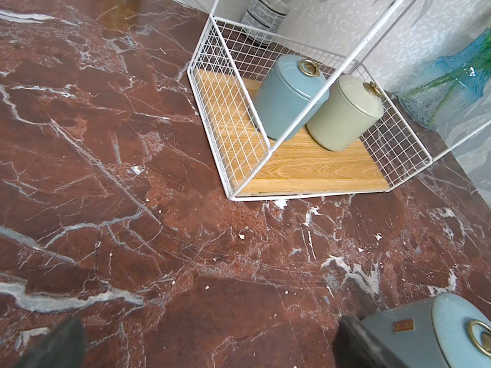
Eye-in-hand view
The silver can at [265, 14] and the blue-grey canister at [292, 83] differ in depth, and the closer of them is the blue-grey canister.
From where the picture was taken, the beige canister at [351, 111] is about 36 cm away.
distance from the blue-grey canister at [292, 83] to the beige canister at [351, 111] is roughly 10 cm
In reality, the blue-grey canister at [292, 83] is 6 cm wide.
